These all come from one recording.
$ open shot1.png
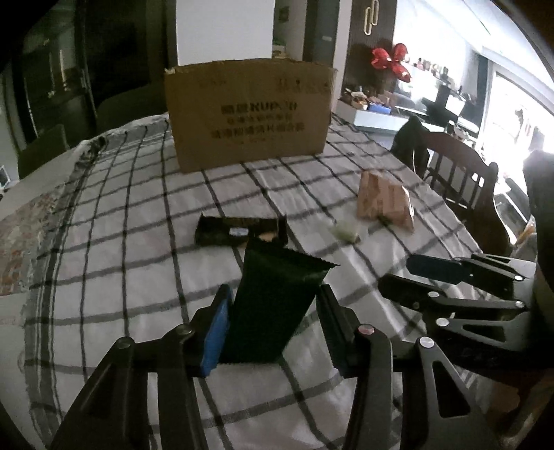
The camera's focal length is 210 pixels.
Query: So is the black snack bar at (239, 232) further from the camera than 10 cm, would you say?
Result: yes
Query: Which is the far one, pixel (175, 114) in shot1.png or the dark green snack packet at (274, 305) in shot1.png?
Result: pixel (175, 114) in shot1.png
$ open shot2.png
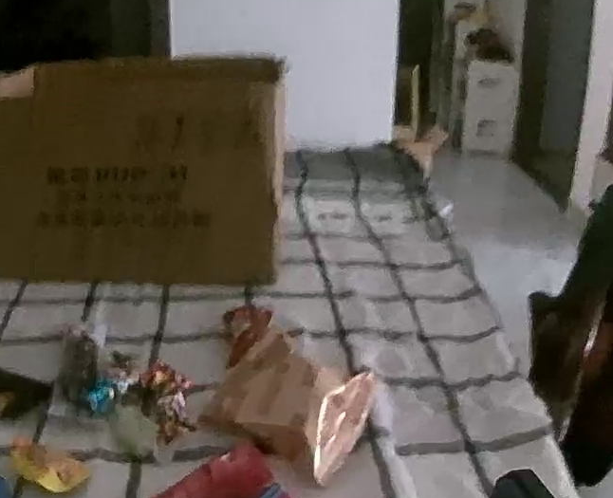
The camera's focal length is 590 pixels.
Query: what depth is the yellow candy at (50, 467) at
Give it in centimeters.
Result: 23.2
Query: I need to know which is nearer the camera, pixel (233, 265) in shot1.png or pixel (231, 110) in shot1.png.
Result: pixel (233, 265) in shot1.png
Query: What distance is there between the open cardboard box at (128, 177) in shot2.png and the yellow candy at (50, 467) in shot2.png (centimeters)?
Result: 21.3
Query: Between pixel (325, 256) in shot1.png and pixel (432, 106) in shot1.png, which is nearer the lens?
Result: pixel (325, 256) in shot1.png
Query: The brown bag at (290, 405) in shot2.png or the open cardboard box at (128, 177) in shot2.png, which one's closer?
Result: brown bag
